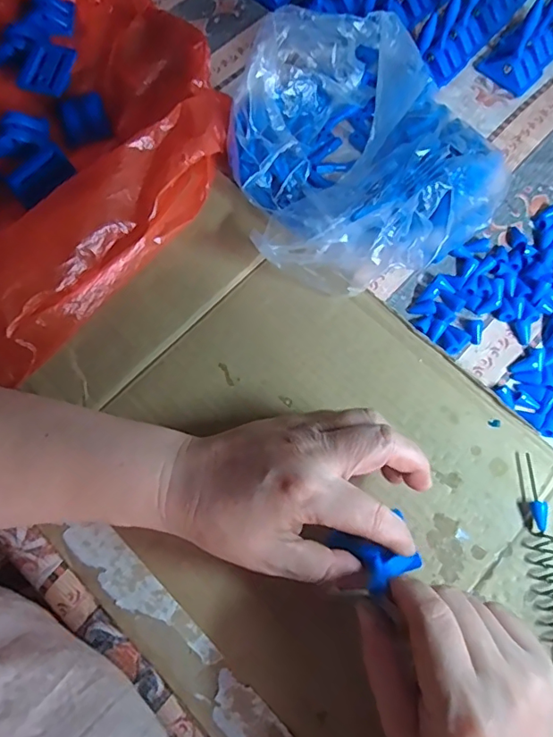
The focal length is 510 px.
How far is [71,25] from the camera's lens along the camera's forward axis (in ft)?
1.42

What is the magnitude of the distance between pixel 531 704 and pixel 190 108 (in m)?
0.38

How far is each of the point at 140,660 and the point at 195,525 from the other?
9.3 centimetres

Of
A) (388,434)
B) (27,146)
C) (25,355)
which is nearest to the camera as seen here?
(388,434)

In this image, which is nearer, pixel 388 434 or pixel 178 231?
pixel 388 434

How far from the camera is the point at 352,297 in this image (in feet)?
1.11

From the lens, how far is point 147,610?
285 mm

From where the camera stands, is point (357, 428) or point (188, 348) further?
point (188, 348)

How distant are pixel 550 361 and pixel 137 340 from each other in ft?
0.89

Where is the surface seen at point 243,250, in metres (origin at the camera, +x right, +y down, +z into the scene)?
(-0.023, -0.083, 0.358)

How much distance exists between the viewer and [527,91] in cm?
42.3

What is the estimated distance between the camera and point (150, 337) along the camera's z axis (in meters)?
0.34

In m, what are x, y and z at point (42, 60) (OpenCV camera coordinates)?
(-0.184, -0.242, 0.400)

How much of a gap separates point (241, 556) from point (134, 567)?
0.253 feet

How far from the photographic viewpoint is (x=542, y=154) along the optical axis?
1.316ft

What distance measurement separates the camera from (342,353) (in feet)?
1.10

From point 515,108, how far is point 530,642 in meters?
0.40

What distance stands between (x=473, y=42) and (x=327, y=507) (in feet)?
1.38

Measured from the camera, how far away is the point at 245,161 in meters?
0.36

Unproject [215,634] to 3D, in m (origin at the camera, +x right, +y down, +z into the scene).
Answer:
(-0.034, 0.147, 0.283)

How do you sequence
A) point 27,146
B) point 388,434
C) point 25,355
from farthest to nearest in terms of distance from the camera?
1. point 27,146
2. point 25,355
3. point 388,434

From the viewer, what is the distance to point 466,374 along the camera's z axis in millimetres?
330
